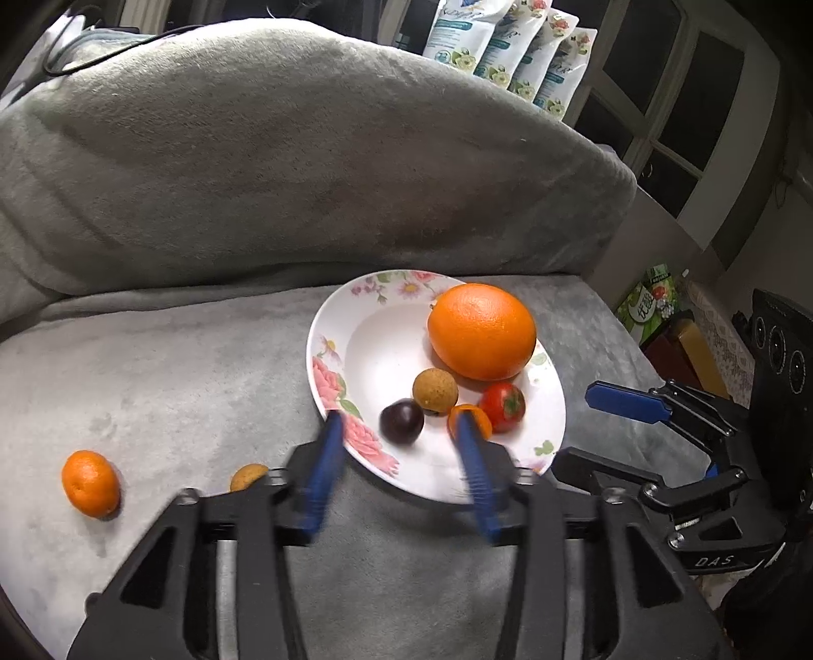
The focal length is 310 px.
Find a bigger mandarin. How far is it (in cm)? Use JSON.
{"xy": [481, 331], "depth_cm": 18.6}
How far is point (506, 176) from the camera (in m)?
0.24
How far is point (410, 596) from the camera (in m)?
0.12
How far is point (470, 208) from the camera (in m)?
0.25
